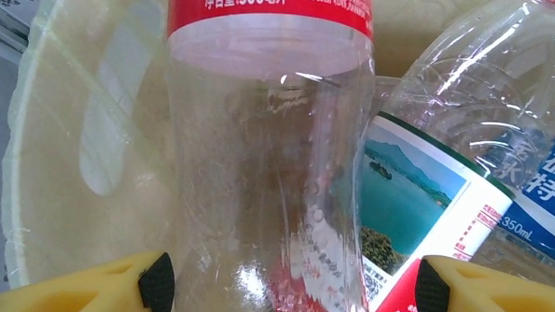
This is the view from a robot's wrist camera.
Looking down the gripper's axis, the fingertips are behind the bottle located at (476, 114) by 6 centimetres.
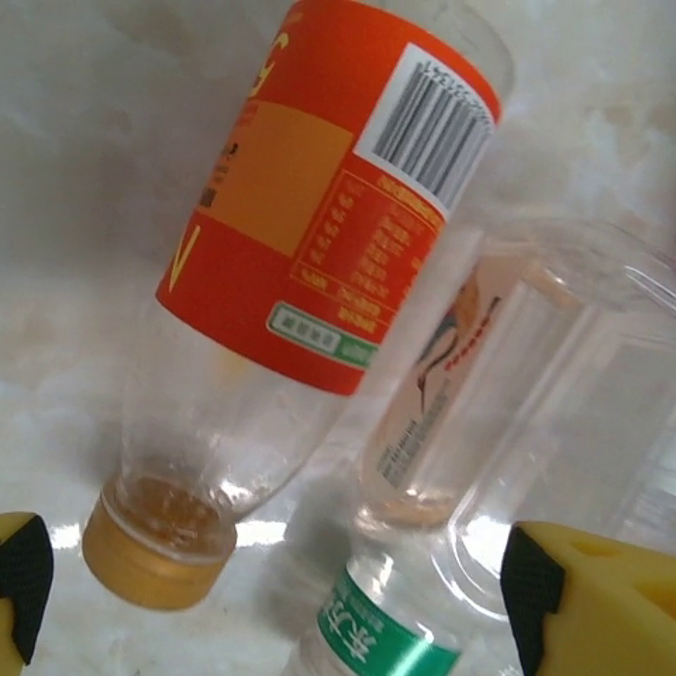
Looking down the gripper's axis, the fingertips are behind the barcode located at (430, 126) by 5 centimetres.
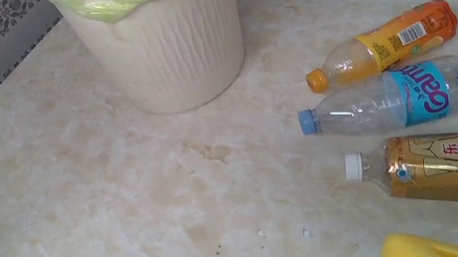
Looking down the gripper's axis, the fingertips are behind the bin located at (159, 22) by 39 centimetres.
